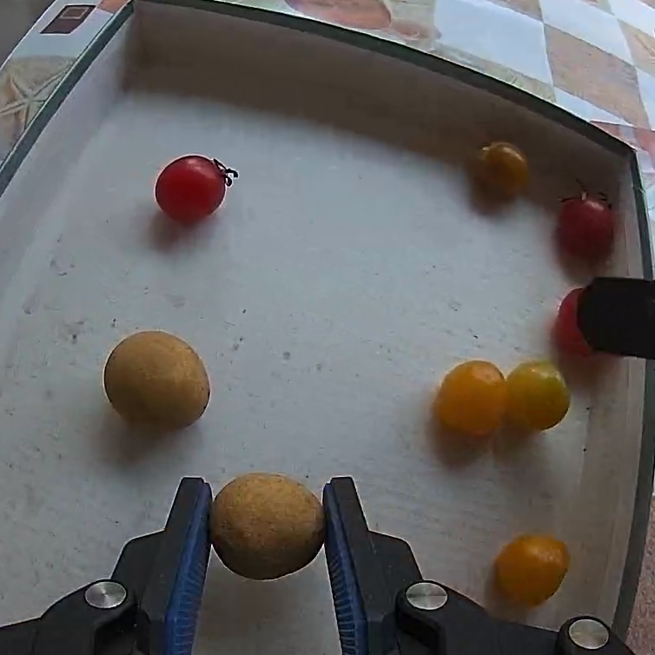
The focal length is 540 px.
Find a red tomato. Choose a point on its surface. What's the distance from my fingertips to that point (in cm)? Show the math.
Where the fingertips would meet: pixel (266, 495), depth ≈ 13.1 cm
Red tomato: pixel (189, 188), depth ≈ 16.0 cm
Ahead = object depth - fingertip depth = 16.0 - 13.1 = 2.9 cm
Right of the fingertips ≈ -2.4 cm
Down from the fingertips ≈ -8.7 cm
Total distance = √(ahead² + right² + down²) = √(2.9² + (-2.4)² + (-8.7)²) = 9.5 cm
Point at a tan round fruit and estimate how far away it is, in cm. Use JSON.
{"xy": [267, 527], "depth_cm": 10.7}
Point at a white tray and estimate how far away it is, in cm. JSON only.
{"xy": [350, 49], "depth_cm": 17.5}
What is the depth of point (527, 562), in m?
0.129
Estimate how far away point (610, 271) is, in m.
0.172
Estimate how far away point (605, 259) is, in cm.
17.6
